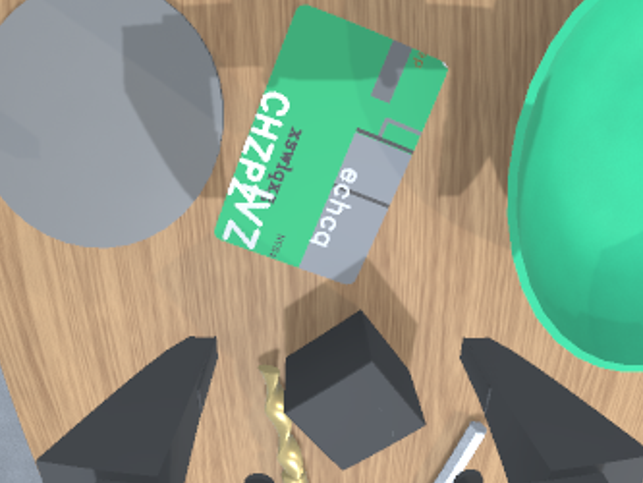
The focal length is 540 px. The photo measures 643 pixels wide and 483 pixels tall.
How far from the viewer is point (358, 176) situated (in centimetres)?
18.3

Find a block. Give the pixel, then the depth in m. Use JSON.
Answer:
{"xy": [350, 393], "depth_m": 0.173}

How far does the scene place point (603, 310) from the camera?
0.187 meters

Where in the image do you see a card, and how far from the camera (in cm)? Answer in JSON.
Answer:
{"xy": [329, 145], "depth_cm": 17.9}

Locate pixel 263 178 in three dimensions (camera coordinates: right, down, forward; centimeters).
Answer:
(-2.0, -2.1, 18.2)

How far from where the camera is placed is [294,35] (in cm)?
16.5

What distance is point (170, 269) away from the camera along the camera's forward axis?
19.3cm

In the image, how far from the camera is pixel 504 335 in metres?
0.210

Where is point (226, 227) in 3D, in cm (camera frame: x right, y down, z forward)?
(-3.3, -0.5, 18.8)

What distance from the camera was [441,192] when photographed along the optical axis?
7.37 inches

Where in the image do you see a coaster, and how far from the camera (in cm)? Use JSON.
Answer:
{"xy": [97, 113], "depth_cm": 16.8}

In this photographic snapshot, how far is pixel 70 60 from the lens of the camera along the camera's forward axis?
16.1 centimetres

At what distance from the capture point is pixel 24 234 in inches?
7.32
